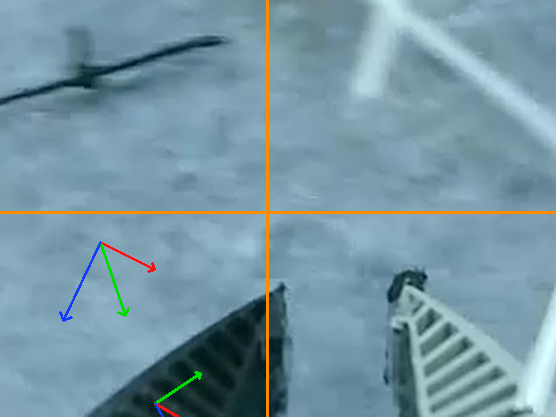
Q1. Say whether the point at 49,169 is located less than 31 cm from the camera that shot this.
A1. yes

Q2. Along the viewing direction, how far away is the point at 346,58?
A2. roughly 14.5 cm

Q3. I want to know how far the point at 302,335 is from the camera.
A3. roughly 14.7 cm

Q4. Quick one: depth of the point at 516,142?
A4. roughly 13.1 cm

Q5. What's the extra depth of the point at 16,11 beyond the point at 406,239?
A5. roughly 4.2 cm

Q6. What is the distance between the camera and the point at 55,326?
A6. roughly 17.2 cm

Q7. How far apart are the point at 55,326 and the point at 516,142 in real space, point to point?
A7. roughly 10.3 cm

